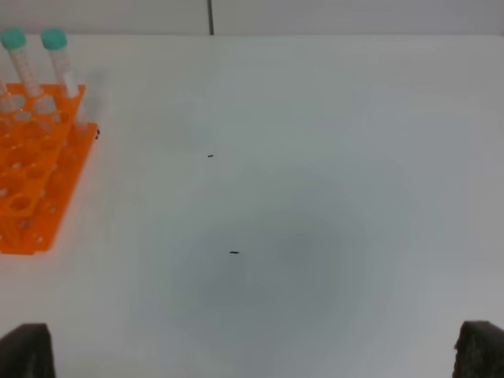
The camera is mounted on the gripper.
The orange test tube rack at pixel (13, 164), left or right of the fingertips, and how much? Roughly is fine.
Left: 0.19 metres
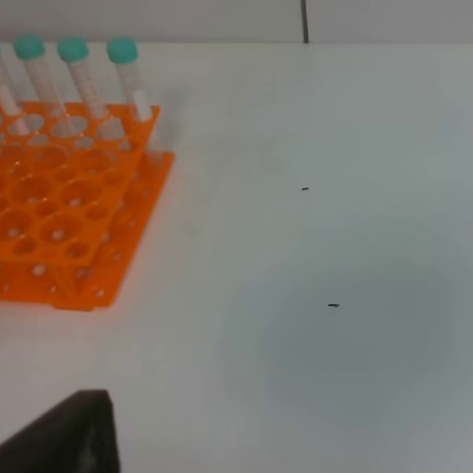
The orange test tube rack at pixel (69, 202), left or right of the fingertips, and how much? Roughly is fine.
Left: 0.19 metres
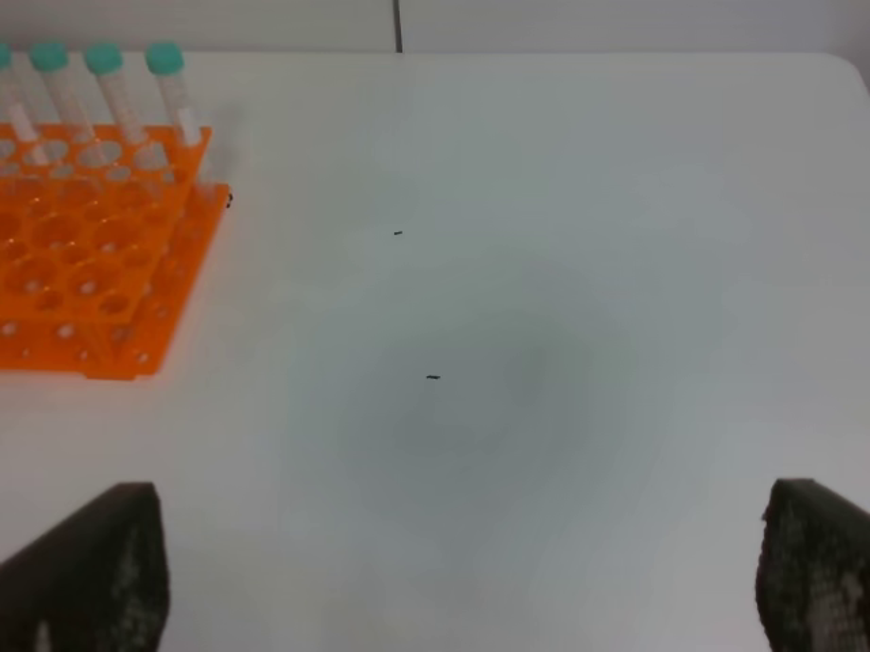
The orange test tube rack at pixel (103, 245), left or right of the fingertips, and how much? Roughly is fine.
Left: 0.20 metres
